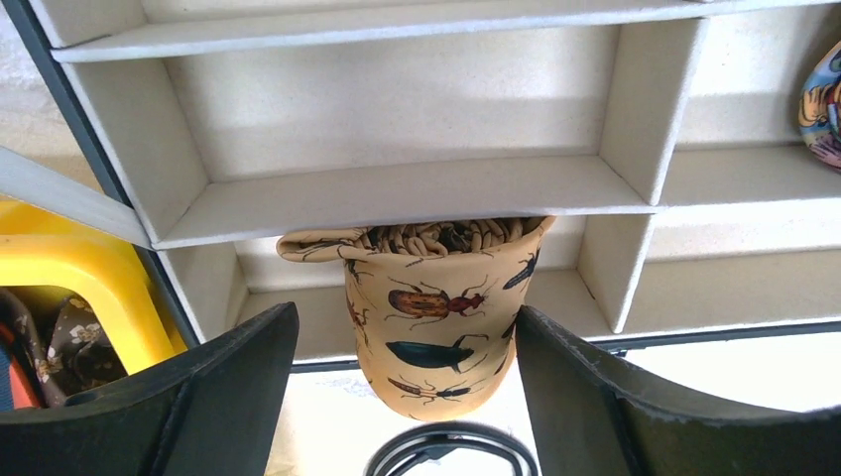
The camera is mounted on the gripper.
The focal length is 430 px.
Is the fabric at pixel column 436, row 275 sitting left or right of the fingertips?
I'm going with right.
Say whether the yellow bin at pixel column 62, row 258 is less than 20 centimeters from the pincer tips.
Yes
